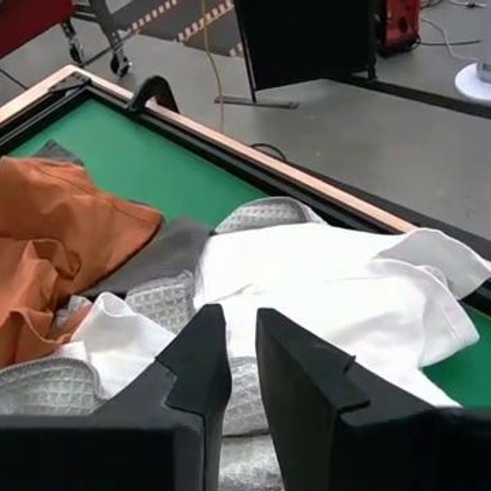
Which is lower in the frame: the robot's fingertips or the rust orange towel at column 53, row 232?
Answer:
The robot's fingertips.
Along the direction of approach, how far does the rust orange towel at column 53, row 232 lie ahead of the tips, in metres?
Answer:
~0.285 m.
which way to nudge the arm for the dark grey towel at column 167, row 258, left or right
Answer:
Left.
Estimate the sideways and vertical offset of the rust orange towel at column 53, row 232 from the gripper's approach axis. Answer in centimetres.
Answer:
14.2 cm to the left; 7.0 cm down.
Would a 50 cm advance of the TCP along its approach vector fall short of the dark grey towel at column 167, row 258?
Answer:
No.
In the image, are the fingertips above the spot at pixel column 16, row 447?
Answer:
Yes.
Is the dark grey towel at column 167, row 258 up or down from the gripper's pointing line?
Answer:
Down.
